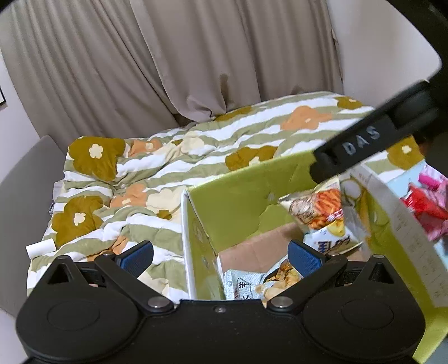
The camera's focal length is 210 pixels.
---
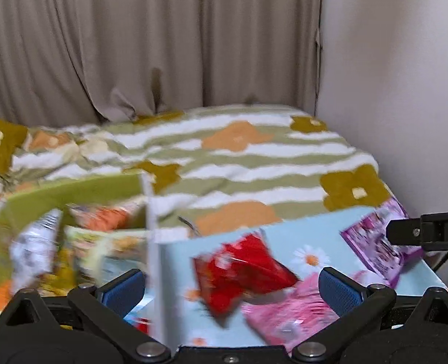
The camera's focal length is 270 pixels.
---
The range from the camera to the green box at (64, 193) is 36cm.
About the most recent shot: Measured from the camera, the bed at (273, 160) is 97cm away.
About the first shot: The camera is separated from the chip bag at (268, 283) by 22cm.
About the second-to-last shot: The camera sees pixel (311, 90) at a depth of 127cm.
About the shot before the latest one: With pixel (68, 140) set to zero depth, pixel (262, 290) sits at -90cm.
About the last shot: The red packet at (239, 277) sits 30cm from the camera.
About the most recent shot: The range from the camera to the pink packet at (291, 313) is 26cm.
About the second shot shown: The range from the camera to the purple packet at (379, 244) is 36cm.
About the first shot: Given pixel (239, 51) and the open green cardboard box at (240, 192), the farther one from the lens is pixel (239, 51).
